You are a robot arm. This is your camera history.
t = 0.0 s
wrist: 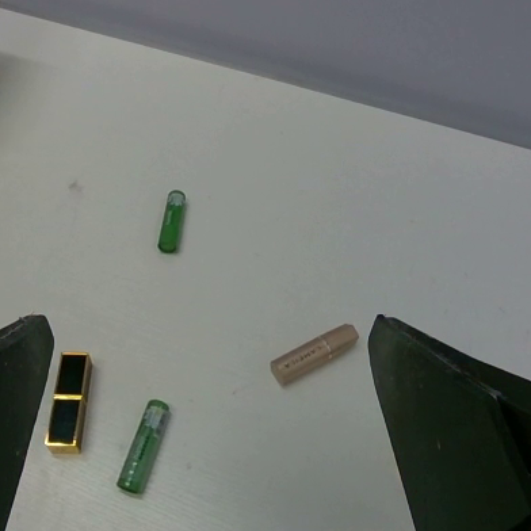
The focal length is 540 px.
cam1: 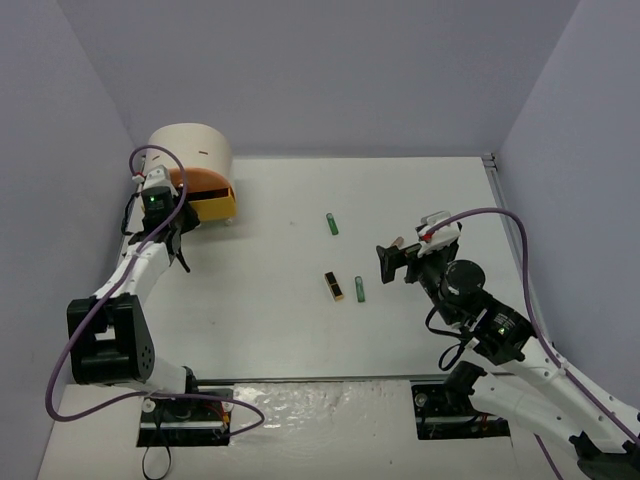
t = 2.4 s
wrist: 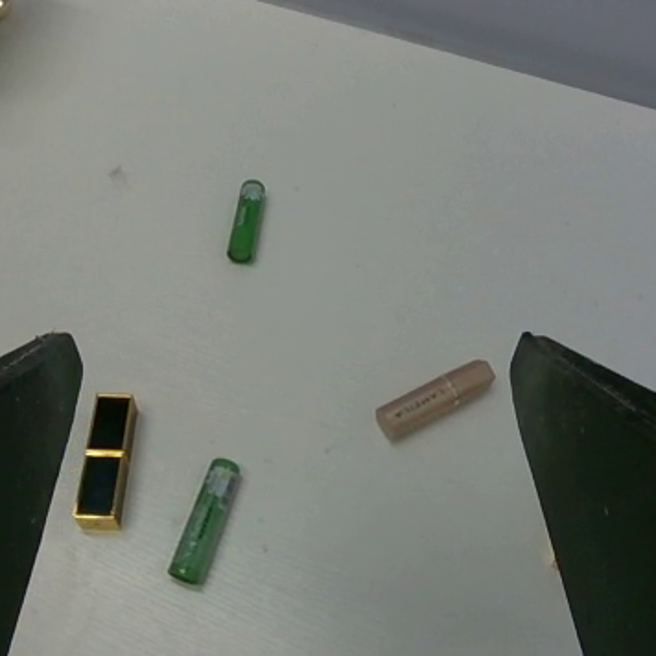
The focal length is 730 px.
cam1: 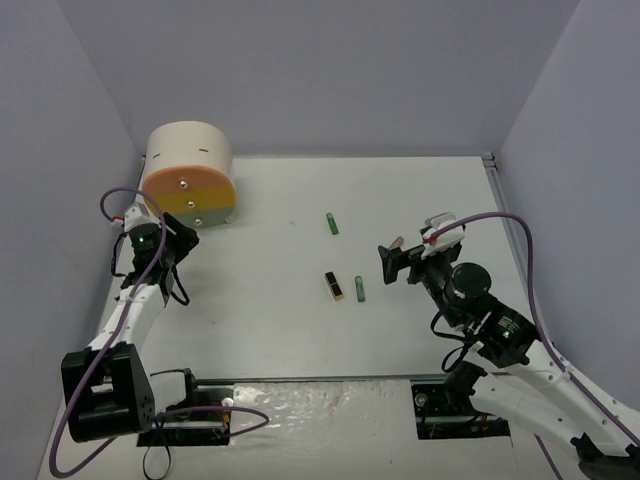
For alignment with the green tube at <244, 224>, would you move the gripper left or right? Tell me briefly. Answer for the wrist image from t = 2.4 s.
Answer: Pretty sure it's left.
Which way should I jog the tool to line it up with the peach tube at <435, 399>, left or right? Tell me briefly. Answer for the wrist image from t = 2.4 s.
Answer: Should be right.
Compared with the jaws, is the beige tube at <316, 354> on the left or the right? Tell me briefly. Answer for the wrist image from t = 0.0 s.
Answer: From what I can see, right.
